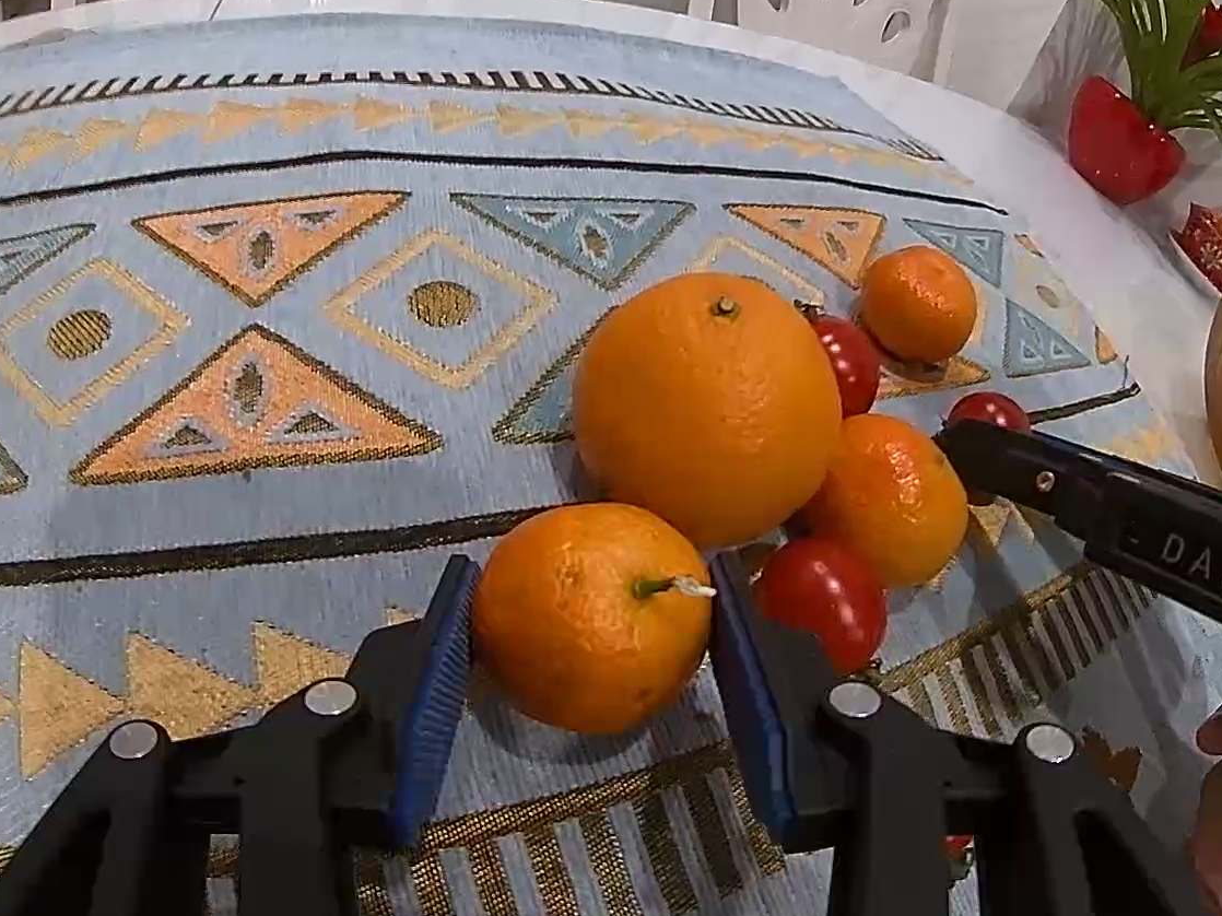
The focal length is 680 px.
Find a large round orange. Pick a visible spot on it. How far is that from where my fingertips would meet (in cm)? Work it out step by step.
Where the fingertips would meet: pixel (585, 582), depth ~ 13.1 cm
Large round orange: pixel (706, 389), depth ~ 12.2 cm
Forward = object depth - fingertip depth = 12.2 - 13.1 = -0.9 cm
Right of the fingertips ~ 2.2 cm
Down from the fingertips ~ -3.8 cm
Distance = sqrt(forward**2 + right**2 + down**2) = sqrt((-0.9)**2 + 2.2**2 + (-3.8)**2) = 4.5 cm
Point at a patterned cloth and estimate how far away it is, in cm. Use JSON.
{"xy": [129, 374], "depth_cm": 13.8}
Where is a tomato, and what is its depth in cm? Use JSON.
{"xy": [815, 586], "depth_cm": 12.9}
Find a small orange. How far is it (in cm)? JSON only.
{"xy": [918, 300], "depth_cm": 20.3}
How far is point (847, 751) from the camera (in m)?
0.07
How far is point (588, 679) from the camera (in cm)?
9.7
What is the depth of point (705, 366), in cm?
12.3
